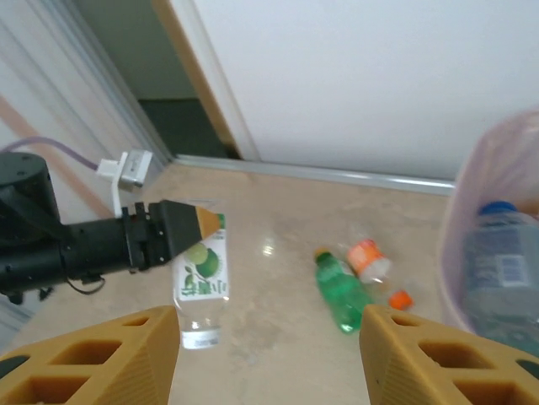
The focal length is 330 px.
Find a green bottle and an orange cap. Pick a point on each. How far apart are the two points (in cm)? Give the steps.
Green bottle: at (341, 295), depth ~ 48.3 cm
Orange cap: at (400, 299), depth ~ 46.5 cm
Offset in the image plane ~ 7.9 cm
Depth offset = 48.3 - 46.5 = 1.8 cm
Straight-line distance = sqrt(offset in the image plane**2 + depth offset**2) = sqrt(7.9**2 + 1.8**2) = 8.1 cm
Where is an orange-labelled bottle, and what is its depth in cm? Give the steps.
Location: (369, 258)
Edges: (360, 280), (389, 260)
Apparent size = sqrt((389 - 360)**2 + (280 - 260)**2) = 35 px
Real size ~ 5.4 cm
Distance from the camera = focal length * real size / apparent size = 330 * 5.4 / 35 = 50.9 cm
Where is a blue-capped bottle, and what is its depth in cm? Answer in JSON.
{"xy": [501, 261], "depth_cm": 23.6}
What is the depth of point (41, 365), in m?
0.061
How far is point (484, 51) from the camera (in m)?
0.502
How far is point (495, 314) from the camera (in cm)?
21.0
